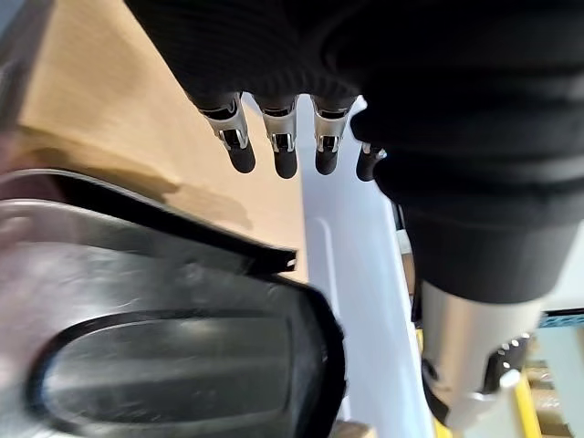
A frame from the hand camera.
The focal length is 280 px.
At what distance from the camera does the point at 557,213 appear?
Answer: Around 5.1 centimeters.
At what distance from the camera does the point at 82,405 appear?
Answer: Around 11.7 centimeters.
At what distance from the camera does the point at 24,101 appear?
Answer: Around 12.3 centimeters.
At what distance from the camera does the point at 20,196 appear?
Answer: Around 11.5 centimeters.
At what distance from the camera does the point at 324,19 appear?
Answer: Around 5.4 centimeters.
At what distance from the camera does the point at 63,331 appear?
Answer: Around 11.8 centimeters.
